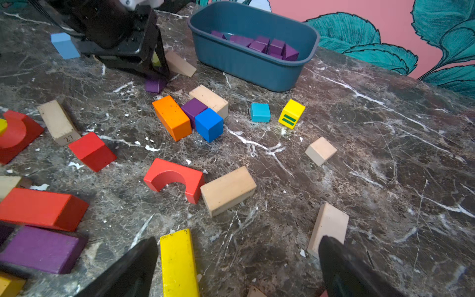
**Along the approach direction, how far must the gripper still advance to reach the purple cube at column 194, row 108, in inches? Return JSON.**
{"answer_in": 7.5}

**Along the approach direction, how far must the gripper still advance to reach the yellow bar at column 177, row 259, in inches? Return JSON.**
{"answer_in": 1.5}

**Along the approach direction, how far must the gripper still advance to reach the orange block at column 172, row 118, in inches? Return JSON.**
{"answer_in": 6.6}

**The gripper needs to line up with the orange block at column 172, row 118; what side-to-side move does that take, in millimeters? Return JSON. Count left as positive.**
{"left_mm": 92}

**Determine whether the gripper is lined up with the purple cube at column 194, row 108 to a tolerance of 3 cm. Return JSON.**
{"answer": false}

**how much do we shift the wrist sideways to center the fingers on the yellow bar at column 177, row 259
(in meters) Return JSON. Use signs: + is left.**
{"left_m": 0.057}

